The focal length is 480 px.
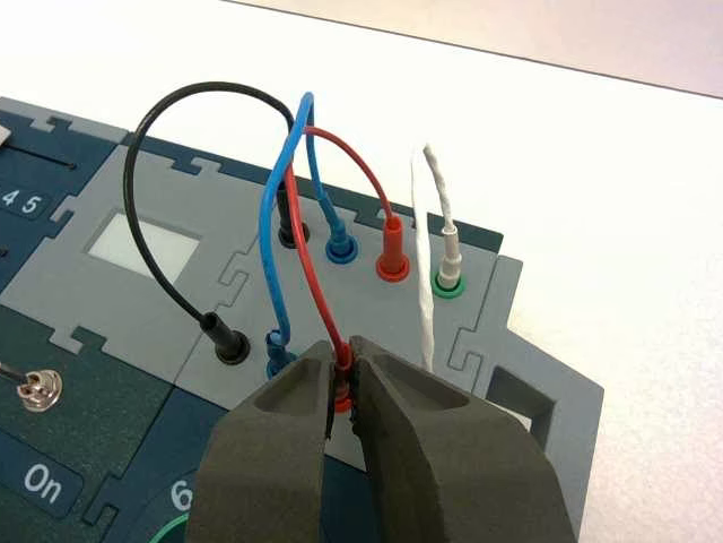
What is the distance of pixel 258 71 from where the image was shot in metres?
0.37

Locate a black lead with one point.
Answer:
(133, 227)

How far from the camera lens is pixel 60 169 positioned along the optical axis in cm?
24.4

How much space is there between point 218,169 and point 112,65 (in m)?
0.23

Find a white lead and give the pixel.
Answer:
(427, 259)

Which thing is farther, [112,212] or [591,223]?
[591,223]

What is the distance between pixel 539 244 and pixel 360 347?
0.20 meters

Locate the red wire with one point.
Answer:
(353, 153)

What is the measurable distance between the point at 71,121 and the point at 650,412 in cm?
34.9

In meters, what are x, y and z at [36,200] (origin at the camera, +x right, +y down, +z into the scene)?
(-0.170, -0.037, 0.233)

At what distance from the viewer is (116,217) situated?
229 mm

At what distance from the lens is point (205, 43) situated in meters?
0.39

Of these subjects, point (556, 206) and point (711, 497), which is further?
point (556, 206)

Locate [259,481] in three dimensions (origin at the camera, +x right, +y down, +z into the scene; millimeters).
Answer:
(-15, 31, 69)

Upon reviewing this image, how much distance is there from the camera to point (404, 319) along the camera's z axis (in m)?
0.20

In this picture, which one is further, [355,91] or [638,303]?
[355,91]

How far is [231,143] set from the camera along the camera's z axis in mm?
322

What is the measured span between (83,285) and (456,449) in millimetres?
195

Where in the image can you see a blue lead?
(267, 229)

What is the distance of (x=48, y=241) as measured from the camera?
22.1 cm

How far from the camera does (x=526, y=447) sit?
0.255ft

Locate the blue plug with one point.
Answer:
[277,345]
